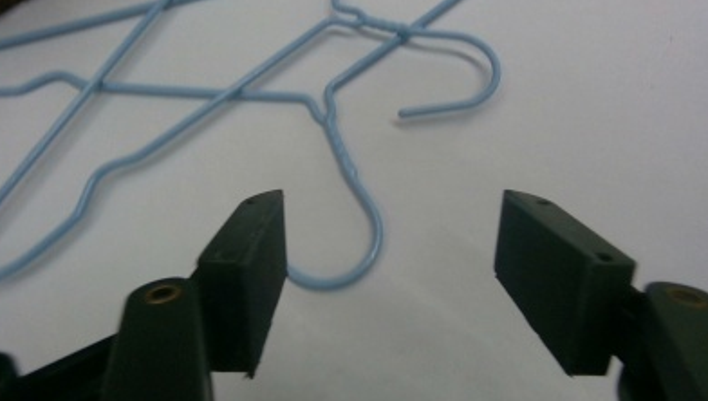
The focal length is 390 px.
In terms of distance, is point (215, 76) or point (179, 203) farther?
point (215, 76)

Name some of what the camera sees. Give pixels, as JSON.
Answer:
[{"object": "blue hanger hook", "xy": [376, 235]}]

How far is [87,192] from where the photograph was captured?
0.610ft

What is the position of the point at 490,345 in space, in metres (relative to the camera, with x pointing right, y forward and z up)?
(0.054, 0.155, -0.058)

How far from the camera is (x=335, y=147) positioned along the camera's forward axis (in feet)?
0.631

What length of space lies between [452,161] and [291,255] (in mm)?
88

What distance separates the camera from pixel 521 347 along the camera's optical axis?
0.154 m

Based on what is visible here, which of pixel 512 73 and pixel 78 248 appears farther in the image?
pixel 512 73

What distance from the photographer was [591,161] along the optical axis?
18.6 cm

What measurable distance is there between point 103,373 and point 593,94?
0.231 meters

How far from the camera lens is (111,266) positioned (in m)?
0.173

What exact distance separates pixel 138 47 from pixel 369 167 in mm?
155

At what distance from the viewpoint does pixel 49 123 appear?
0.678 feet

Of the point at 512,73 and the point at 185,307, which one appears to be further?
the point at 512,73

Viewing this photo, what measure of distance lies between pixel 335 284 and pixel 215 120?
10.7cm

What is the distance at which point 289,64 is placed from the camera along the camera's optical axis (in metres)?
0.217

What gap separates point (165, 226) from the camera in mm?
180

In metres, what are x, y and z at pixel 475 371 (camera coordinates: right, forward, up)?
(0.047, 0.151, -0.066)
